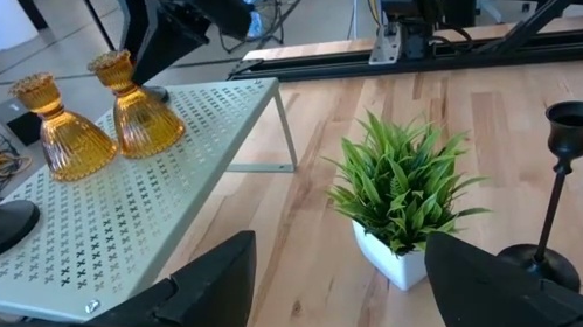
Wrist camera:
### Which way should the camera pan to bring the white pot at (404, 270) to the centre of the view, left or right? Format: JSON
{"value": "right"}

### Would swinging the camera right bring the white pot at (404, 270) closer to the middle of the image? Format: JSON
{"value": "yes"}

